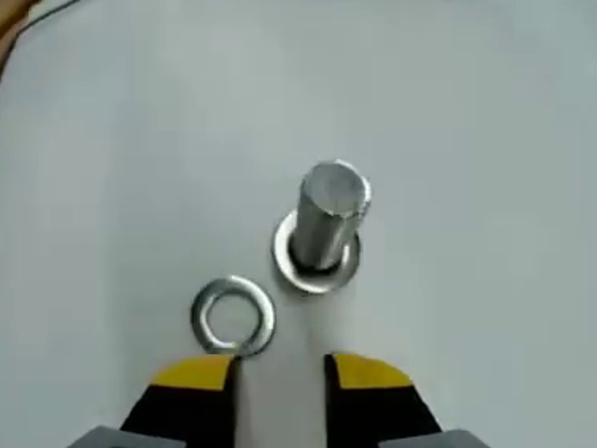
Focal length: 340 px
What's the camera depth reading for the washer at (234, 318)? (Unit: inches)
About 5.3 in
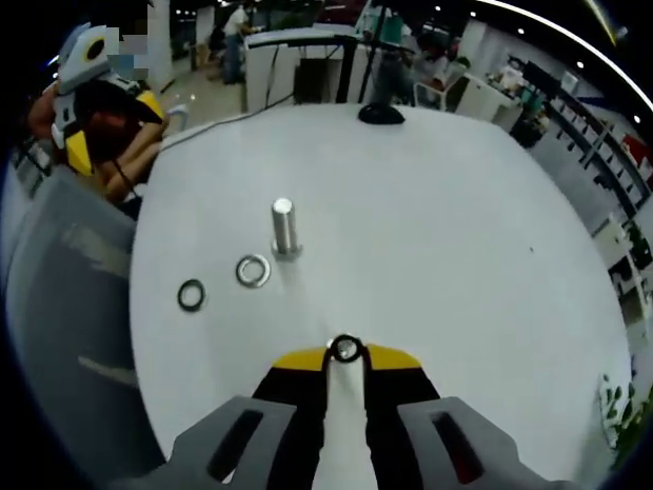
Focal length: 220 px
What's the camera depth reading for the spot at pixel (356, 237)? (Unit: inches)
About 9.8 in
